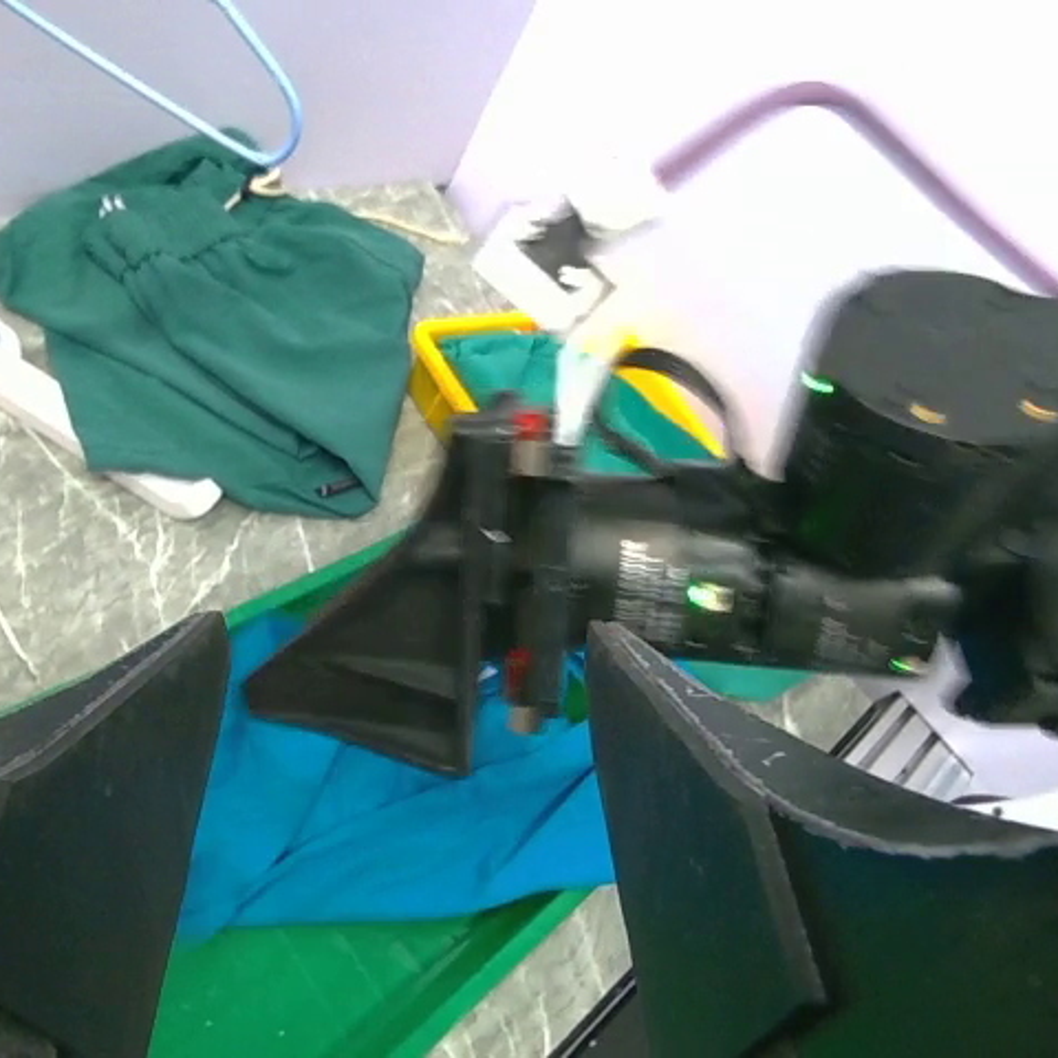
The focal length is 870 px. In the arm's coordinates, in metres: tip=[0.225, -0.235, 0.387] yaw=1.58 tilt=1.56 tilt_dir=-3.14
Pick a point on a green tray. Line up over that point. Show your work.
Green tray: at (298, 990)
Going straight down, the gripper lands at: (115, 1002)
Offset right in the image ≈ 0.091 m
Offset up in the image ≈ 0.013 m
Image right, in the arm's axes = (cos(yaw), sin(yaw)) = (cos(1.58), sin(1.58)) = (-0.009, 1.000)
Image up, in the arm's axes = (-sin(yaw), cos(yaw)) = (-1.000, -0.009)
Move = offset right * image right + offset up * image up = 0.091 * (-0.009, 1.000) + 0.013 * (-1.000, -0.009) = (-0.014, 0.091) m
Goal = tip + move = (0.225, -0.235) + (-0.014, 0.091) = (0.211, -0.144) m
Length of the move = sqrt((-0.014)^2 + 0.091^2) = 0.092 m
Already lined up (within 0.02 m)? 0.092 >= 0.02, so no
